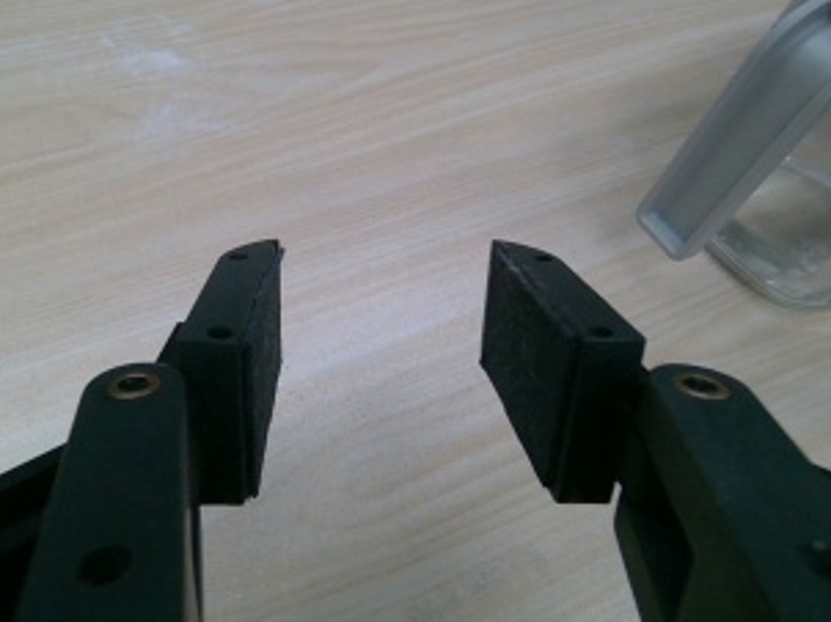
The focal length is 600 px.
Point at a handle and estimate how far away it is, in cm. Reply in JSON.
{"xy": [826, 45], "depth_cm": 13.7}
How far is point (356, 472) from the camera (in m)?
0.16
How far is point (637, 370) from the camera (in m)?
0.08
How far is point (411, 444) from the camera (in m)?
0.16
